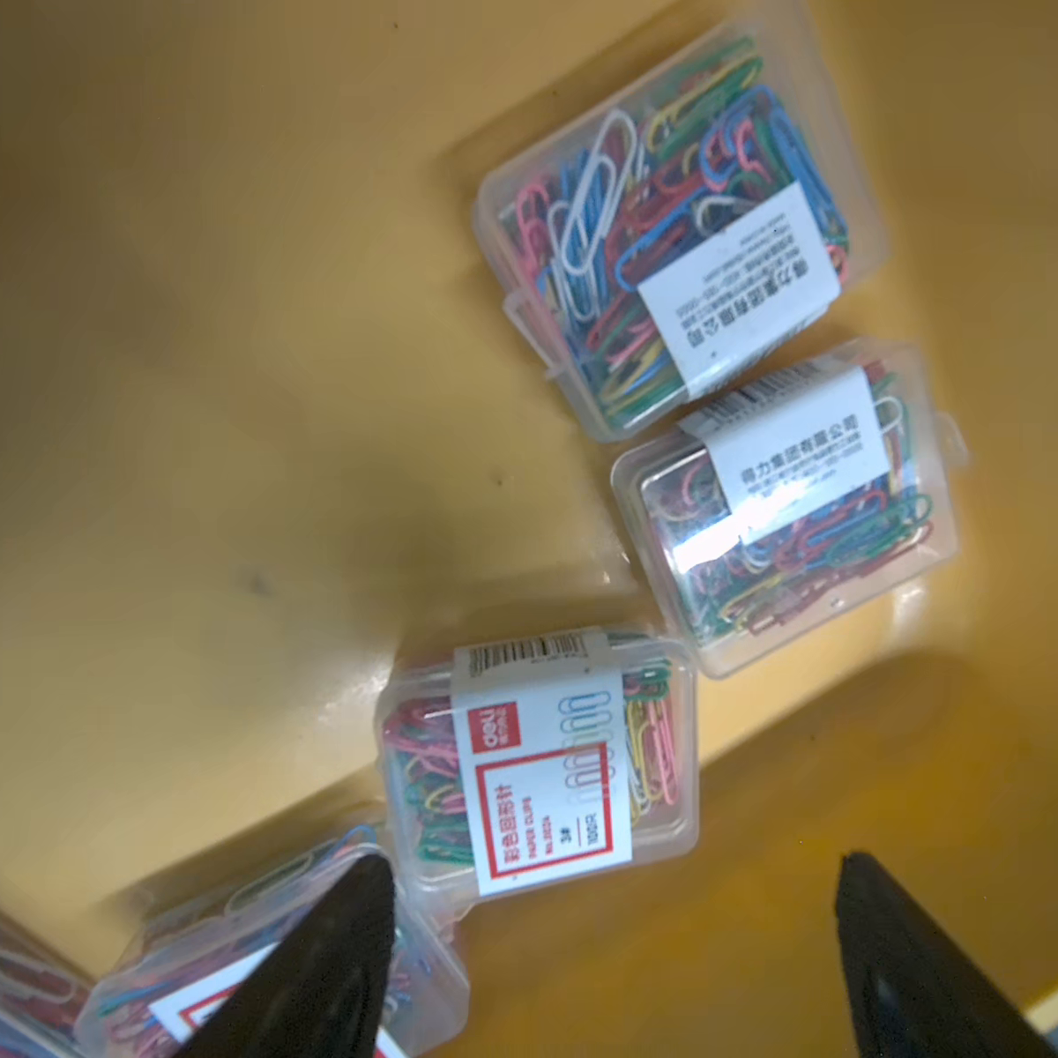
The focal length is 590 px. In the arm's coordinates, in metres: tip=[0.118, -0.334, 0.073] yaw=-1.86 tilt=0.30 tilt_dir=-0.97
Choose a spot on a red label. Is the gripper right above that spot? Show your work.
Red label: pixel (537, 759)
Going straight down, the gripper lands at: (584, 753)
Error right in the picture ~ -0.010 m
Error up in the picture ~ 0.000 m
Picture right, in the arm's axes = (cos(yaw), sin(yaw)) = (cos(-1.86), sin(-1.86)) = (-0.285, -0.958)
Picture up, in the arm's axes = (-sin(yaw), cos(yaw)) = (0.958, -0.285)
Move = error right * picture right + error up * picture up = -0.010 * (-0.285, -0.958) + 0.000 * (0.958, -0.285) = (0.003, 0.010) m
Goal = tip + move = (0.118, -0.334) + (0.003, 0.010) = (0.121, -0.324) m
Length of the move = sqrt(0.003**2 + 0.010**2) = 0.010 m
Lined up (within 0.02 m)? 0.010 < 0.02, so yes
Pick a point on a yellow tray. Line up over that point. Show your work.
Yellow tray: pixel (145, 368)
Going straight down, the gripper lands at: (584, 753)
Error right in the picture ~ -0.085 m
Error up in the picture ~ 0.076 m
Picture right, in the arm's axes = (cos(yaw), sin(yaw)) = (cos(-1.86), sin(-1.86)) = (-0.285, -0.958)
Picture up, in the arm's axes = (-sin(yaw), cos(yaw)) = (0.958, -0.285)
Move = error right * picture right + error up * picture up = -0.085 * (-0.285, -0.958) + 0.076 * (0.958, -0.285) = (0.097, 0.060) m
Goal = tip + move = (0.118, -0.334) + (0.097, 0.060) = (0.215, -0.274) m
Length of the move = sqrt(0.097**2 + 0.060**2) = 0.114 m
Lined up before the move (within 0.02 m)? 0.114 >= 0.02, so no
